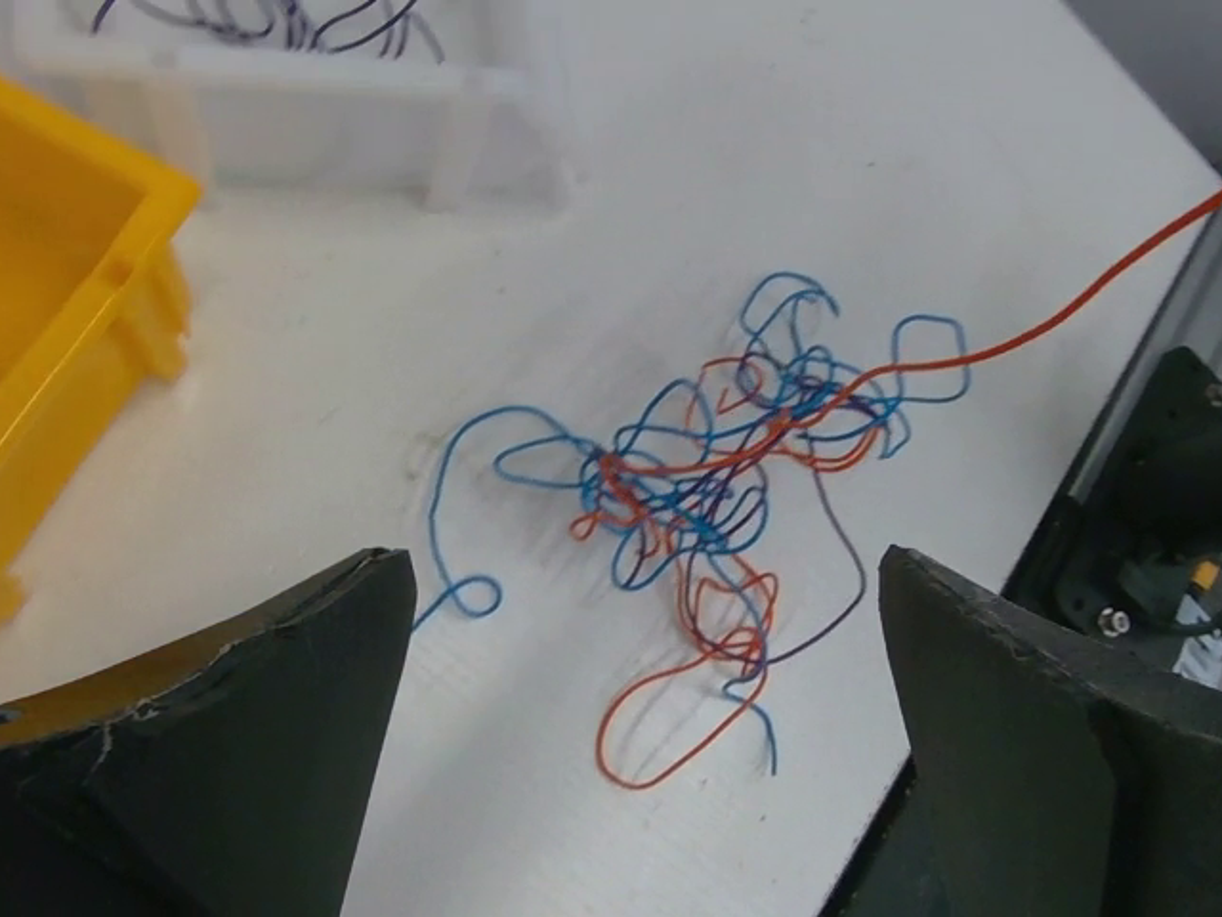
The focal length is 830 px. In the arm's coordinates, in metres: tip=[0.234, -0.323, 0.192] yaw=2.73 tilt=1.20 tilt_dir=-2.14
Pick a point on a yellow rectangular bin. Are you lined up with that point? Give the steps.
Yellow rectangular bin: pixel (6, 285)
Going straight down, the gripper lands at: (477, 643)
Gap right in the image ~ -0.161 m
Gap up in the image ~ 0.107 m
Image right, in the arm's axes = (cos(yaw), sin(yaw)) = (cos(2.73), sin(2.73)) = (-0.916, 0.400)
Image up, in the arm's axes = (-sin(yaw), cos(yaw)) = (-0.400, -0.916)
Move = gap right * image right + gap up * image up = -0.161 * (-0.916, 0.400) + 0.107 * (-0.400, -0.916) = (0.105, -0.162) m
Target = tip + move = (0.234, -0.323) + (0.105, -0.162) = (0.339, -0.485) m
Distance to move = sqrt(0.105**2 + (-0.162)**2) = 0.193 m
Lined up (within 0.02 m)? 0.193 >= 0.02, so no
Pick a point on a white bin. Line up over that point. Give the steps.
White bin: pixel (272, 115)
Going straight down, the gripper lands at: (477, 643)
Gap right in the image ~ -0.087 m
Gap up in the image ~ 0.159 m
Image right, in the arm's axes = (cos(yaw), sin(yaw)) = (cos(2.73), sin(2.73)) = (-0.916, 0.400)
Image up, in the arm's axes = (-sin(yaw), cos(yaw)) = (-0.400, -0.916)
Move = gap right * image right + gap up * image up = -0.087 * (-0.916, 0.400) + 0.159 * (-0.400, -0.916) = (0.016, -0.180) m
Target = tip + move = (0.234, -0.323) + (0.016, -0.180) = (0.250, -0.503) m
Distance to move = sqrt(0.016**2 + (-0.180)**2) = 0.181 m
Already lined up (within 0.02 m)? 0.181 >= 0.02, so no
